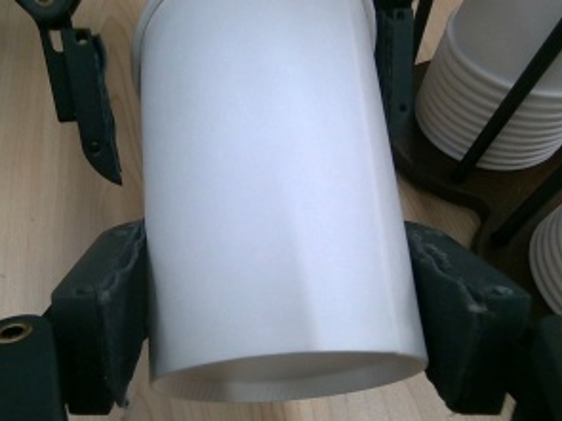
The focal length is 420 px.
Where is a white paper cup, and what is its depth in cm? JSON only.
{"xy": [284, 311], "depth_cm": 6.8}
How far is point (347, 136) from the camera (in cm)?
8.0
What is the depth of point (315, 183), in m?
0.075
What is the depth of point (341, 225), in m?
0.073
